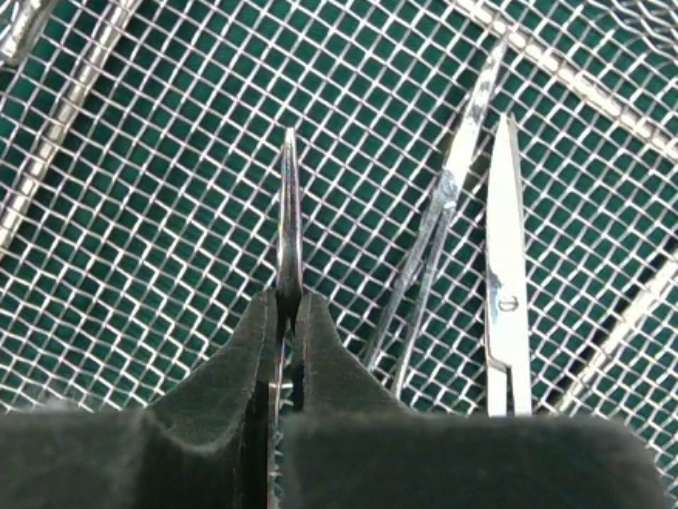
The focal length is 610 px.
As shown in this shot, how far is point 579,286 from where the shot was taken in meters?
0.163

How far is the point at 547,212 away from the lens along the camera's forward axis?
156mm

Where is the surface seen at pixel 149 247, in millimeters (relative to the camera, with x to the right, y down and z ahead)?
(-47, -2, 150)

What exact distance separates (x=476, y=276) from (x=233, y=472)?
100 millimetres

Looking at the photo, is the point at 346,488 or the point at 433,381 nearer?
the point at 346,488

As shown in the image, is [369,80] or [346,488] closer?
[346,488]

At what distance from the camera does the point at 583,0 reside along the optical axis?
140 millimetres

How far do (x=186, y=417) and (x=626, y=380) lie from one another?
0.140 metres

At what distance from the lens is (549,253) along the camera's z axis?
0.523 feet

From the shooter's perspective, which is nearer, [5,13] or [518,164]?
[5,13]

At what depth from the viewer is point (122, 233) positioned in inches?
5.87

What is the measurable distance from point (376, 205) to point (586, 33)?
0.065 m

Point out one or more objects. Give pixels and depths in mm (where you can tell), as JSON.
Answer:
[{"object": "clamp", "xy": [437, 241], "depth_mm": 153}, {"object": "mesh", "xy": [130, 85]}, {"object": "thin silver instrument", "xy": [288, 208], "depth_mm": 142}]

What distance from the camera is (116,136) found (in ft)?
0.464

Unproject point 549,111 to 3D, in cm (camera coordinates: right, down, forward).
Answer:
(5.2, -3.5, 14.9)

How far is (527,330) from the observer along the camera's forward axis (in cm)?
16.0

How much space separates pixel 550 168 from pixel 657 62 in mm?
36

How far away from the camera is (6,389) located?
158 millimetres
